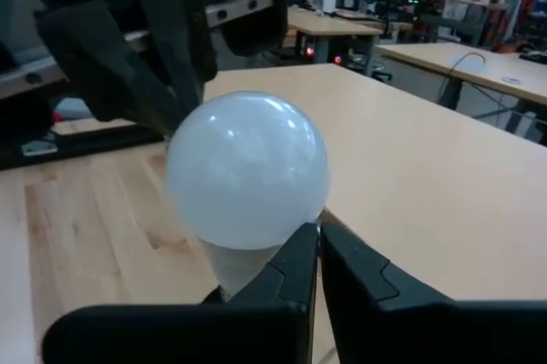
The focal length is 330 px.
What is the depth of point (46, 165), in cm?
60.1
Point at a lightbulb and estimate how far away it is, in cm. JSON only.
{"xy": [247, 172], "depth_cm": 10.1}
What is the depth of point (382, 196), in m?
0.608
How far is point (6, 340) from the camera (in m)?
0.332
